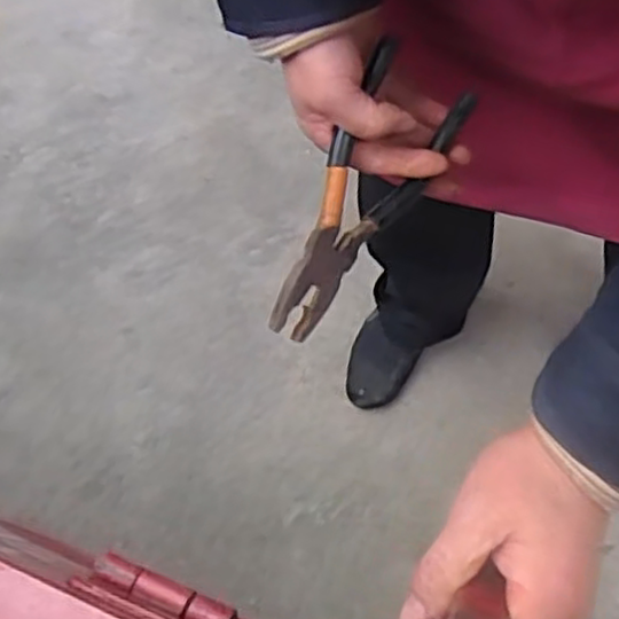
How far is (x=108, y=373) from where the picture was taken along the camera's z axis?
4.396ft

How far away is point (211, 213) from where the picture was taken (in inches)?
56.17

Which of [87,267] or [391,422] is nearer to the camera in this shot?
[391,422]

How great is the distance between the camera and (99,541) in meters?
1.203

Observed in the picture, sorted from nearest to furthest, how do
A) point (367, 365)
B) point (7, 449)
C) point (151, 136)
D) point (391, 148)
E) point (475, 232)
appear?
point (391, 148), point (475, 232), point (367, 365), point (7, 449), point (151, 136)

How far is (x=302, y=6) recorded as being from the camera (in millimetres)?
455

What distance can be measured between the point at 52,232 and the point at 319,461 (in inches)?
25.32

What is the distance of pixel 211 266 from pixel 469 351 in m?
0.460

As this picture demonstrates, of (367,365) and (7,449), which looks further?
(7,449)

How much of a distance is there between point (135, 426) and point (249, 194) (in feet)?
1.410

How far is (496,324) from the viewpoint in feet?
3.984

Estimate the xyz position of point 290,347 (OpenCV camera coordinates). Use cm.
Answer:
(-2.3, 5.9, 128.0)

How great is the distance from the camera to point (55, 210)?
58.94 inches

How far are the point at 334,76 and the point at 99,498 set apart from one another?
3.042ft

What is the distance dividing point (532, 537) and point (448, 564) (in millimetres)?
38

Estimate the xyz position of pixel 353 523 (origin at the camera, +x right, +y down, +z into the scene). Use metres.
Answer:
(0.068, 0.302, 1.156)

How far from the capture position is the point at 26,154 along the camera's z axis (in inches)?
61.72

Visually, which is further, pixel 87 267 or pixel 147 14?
pixel 147 14

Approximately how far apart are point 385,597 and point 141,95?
1.016m

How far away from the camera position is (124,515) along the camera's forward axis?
4.009 feet

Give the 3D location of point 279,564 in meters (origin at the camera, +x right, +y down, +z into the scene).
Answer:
(-0.036, 0.358, 1.169)

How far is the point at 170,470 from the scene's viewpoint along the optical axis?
124.4cm

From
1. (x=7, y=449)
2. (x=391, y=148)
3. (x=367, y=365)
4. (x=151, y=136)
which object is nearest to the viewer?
(x=391, y=148)
